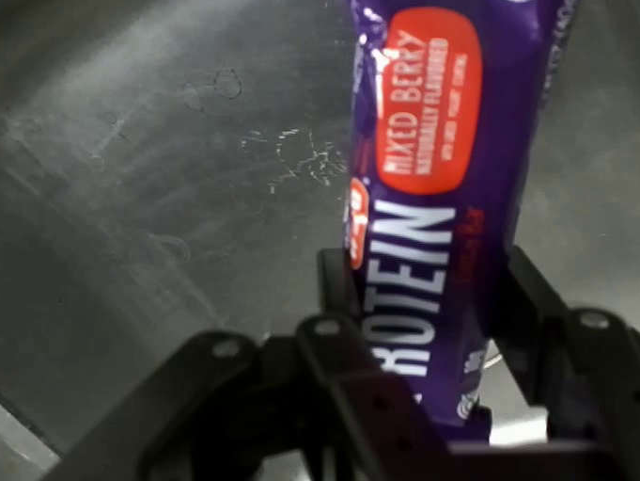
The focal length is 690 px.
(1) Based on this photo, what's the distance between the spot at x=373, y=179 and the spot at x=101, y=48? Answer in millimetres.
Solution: 278
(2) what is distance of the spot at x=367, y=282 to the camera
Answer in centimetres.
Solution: 14.8
